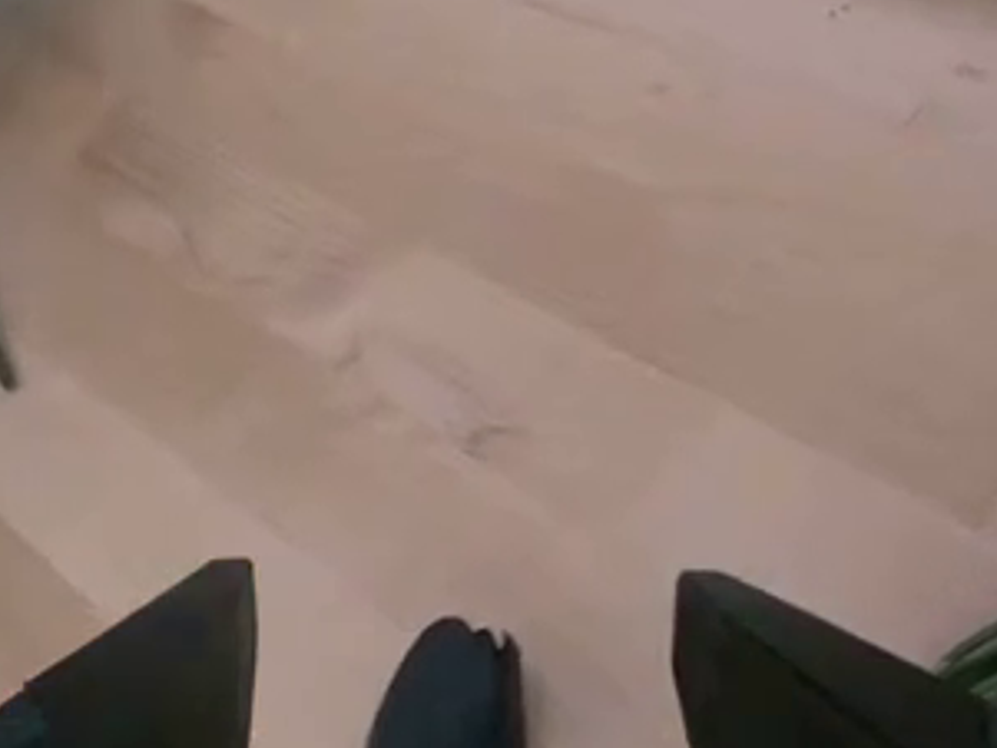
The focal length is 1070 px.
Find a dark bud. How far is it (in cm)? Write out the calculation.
Location: (445, 739)
Edge pixels: (372, 729), (524, 729)
Span in pixels = 524 - 372 = 152 px
Real span ≈ 3.3 cm
Depth = focal length · real span / span in pixels = 1070 · 3.3 / 152 = 23.2 cm
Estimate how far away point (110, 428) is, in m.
0.326
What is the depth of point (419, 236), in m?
0.324
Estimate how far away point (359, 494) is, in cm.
28.9
